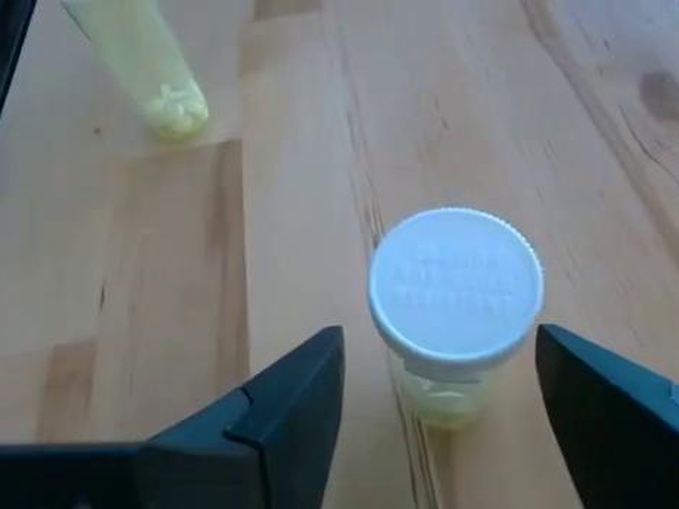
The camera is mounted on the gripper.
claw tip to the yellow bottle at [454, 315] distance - 44 mm
